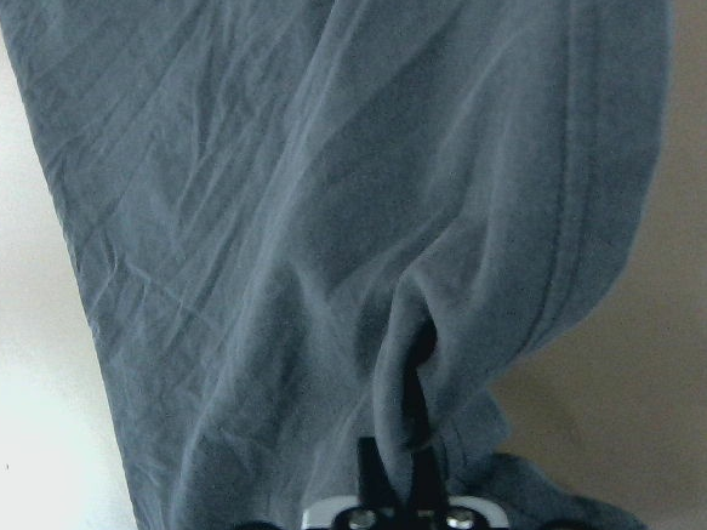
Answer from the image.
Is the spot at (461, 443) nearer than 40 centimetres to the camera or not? Yes
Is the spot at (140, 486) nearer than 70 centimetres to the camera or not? Yes
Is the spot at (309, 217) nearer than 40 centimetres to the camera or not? Yes
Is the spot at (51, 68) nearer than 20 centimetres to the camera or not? No
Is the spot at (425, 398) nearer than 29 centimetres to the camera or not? Yes
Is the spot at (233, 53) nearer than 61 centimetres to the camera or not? Yes
